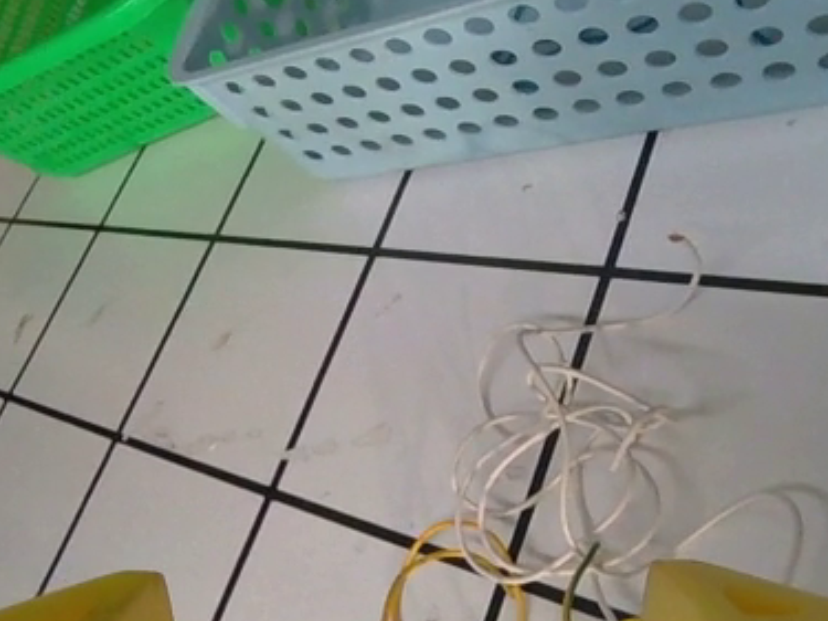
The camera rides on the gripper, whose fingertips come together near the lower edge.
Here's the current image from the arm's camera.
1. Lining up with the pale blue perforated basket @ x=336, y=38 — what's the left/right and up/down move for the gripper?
Just 18 mm to the left and 21 mm up.
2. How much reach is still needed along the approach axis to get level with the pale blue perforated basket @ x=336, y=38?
Roughly 215 mm.
